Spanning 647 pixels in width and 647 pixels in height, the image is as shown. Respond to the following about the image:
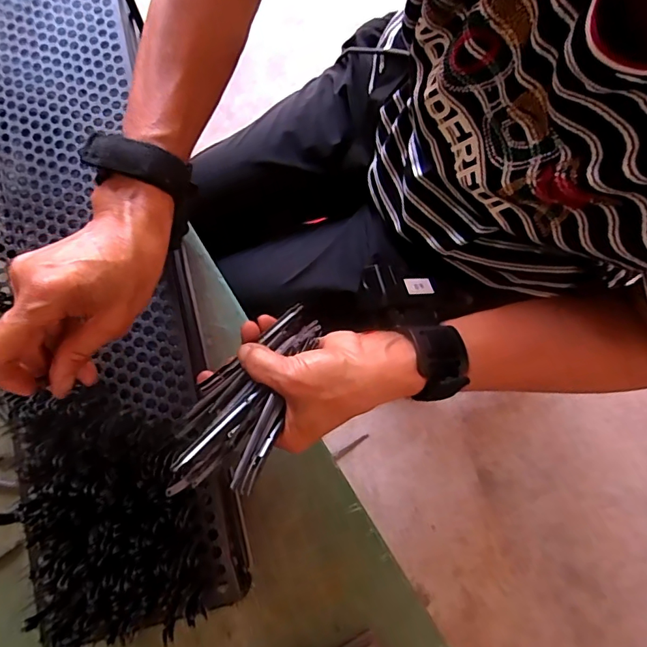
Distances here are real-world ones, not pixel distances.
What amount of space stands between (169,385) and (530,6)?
1.069 feet

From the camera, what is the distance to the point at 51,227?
355 millimetres

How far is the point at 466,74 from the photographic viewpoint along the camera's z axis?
0.928ft

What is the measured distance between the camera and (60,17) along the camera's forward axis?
37.1 centimetres

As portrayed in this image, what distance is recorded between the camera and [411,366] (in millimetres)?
304

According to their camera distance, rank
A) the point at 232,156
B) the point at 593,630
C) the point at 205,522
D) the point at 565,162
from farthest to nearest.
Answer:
the point at 593,630
the point at 232,156
the point at 205,522
the point at 565,162

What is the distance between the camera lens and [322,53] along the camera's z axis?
1.082m

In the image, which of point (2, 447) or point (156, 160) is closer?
point (156, 160)

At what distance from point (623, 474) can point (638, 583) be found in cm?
20.2

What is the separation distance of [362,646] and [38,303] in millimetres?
375

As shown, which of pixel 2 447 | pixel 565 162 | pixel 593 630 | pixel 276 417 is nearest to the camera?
pixel 565 162

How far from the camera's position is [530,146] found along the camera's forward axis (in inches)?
11.29

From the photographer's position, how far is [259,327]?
1.125ft

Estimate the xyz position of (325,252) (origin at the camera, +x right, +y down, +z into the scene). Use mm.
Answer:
(-1, -81, 509)

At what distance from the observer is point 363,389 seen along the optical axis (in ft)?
0.969

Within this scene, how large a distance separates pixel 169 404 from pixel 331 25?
41.24 inches

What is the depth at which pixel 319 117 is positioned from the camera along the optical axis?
0.494 metres

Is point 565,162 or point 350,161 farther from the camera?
point 350,161

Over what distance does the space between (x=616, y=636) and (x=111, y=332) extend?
45.34 inches

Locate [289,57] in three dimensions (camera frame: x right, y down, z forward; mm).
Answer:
(-85, -638, 1060)

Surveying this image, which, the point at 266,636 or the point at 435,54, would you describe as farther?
the point at 266,636

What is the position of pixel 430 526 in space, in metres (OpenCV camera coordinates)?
(0.211, 0.406, 1.018)

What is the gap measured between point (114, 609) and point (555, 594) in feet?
3.195
